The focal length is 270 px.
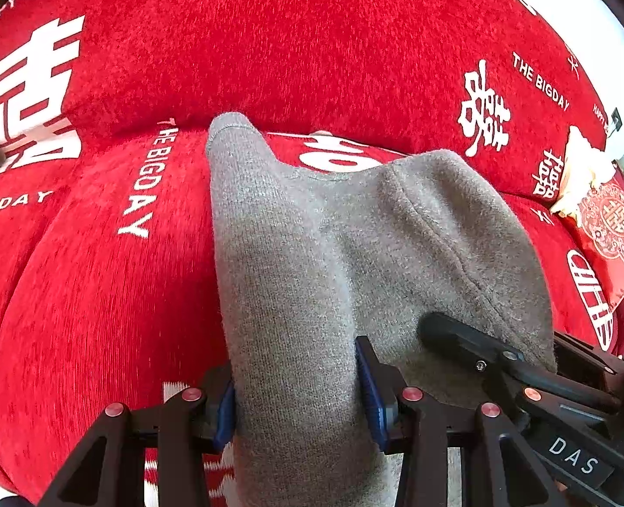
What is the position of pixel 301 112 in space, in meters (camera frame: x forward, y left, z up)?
(0.368, 0.014, 0.214)

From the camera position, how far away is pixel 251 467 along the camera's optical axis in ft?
0.23

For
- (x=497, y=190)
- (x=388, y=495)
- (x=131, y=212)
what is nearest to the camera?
(x=388, y=495)

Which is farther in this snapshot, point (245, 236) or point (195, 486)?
point (245, 236)

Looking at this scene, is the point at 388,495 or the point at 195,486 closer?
the point at 195,486

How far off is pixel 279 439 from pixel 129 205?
0.26 metres

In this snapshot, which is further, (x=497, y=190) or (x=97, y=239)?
(x=497, y=190)

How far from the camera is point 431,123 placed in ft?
1.30

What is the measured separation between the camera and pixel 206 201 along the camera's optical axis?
247mm

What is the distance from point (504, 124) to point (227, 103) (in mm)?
555

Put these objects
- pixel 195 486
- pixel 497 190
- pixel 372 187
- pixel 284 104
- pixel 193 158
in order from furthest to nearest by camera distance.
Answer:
pixel 497 190 > pixel 284 104 > pixel 193 158 > pixel 372 187 > pixel 195 486

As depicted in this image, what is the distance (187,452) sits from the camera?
47 mm

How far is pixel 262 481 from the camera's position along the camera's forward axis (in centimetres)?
7.0

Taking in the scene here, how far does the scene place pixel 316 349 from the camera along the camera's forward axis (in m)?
0.10

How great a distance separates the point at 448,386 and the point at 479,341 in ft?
0.11

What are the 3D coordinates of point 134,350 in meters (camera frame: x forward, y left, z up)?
(0.142, 0.118, -0.062)

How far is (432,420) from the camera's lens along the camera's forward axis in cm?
6.0

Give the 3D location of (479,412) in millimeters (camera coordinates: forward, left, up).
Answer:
(60, -52, -47)

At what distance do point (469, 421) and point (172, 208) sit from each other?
26.9 cm

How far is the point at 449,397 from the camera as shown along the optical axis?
109mm

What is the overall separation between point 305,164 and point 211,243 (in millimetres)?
180

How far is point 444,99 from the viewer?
365 mm

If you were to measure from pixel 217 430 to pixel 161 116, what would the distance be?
16.40 inches
